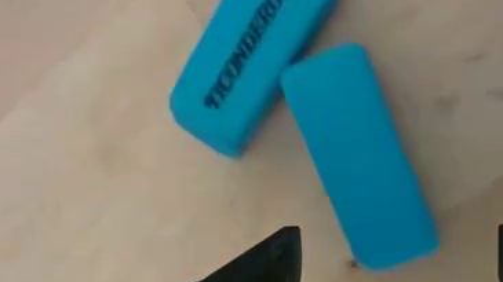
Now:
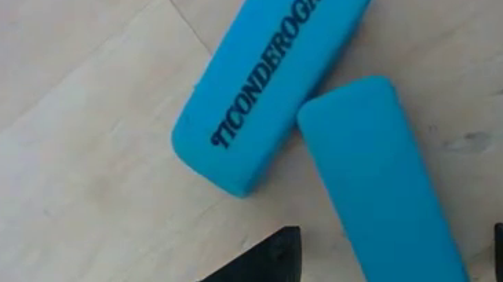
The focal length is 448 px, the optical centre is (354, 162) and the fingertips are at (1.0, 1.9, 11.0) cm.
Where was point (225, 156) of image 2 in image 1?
[216, 117]
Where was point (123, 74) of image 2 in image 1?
[129, 46]
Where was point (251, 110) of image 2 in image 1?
[239, 75]
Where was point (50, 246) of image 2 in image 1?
[63, 205]
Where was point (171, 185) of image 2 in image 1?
[170, 146]
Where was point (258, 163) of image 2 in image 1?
[246, 123]
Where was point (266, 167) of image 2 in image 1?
[254, 127]
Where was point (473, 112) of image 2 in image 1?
[439, 78]
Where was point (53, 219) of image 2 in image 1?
[66, 180]
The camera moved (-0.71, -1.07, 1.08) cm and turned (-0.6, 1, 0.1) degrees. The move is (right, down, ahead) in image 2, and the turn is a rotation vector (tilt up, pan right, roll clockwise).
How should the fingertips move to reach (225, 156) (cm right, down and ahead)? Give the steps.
In image 1: (216, 117)
Lens distortion: small
Without the rotation = (216, 117) rotated by (0.6, -1, -0.1) degrees = (207, 112)
Shift in y = 112 - 156 = -44 px
Pixels from centre = 112 - 162 = -50 px
Depth = (focal length · move down - pixels from centre · move ahead) / shift = (448 · (-1.07) - (-50) · 1.08) / (-44) = (-479.36 - (-54)) / (-44) = -425.36 / (-44) = 9.7 cm
Right of the camera = (x - centre x) · depth / focal length = (225 - 354) · 9.7 / 448 = -2.8 cm
Down from the camera = (y - centre y) · depth / focal length = (156 - 162) · 9.7 / 448 = -0.1 cm
From the fingertips = (right, down, depth) - fingertips = (-2.8, -0.1, 9.7) - (1.0, 1.9, 11.0) = (-3.8, -2.0, -1.3) cm
Between the fingers? no
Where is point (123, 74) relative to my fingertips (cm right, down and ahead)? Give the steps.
In image 1: (129, 46)
Lens distortion: small
Without the rotation = (129, 46) rotated by (0.6, -1, -0.1) degrees = (118, 40)
Shift in y = 40 - 74 = -34 px
Pixels from centre = 40 - 162 = -122 px
Depth = (focal length · move down - pixels from centre · move ahead) / shift = (448 · (-1.07) - (-122) · 1.08) / (-34) = (-479.36 - (-131.76)) / (-34) = -347.6 / (-34) = 10.2 cm
Right of the camera = (x - centre x) · depth / focal length = (123 - 354) · 10.2 / 448 = -5.3 cm
Down from the camera = (y - centre y) · depth / focal length = (74 - 162) · 10.2 / 448 = -2.0 cm
From the fingertips = (right, down, depth) - fingertips = (-5.3, -2.0, 10.2) - (1.0, 1.9, 11.0) = (-6.3, -3.9, -0.8) cm
Between the fingers? no
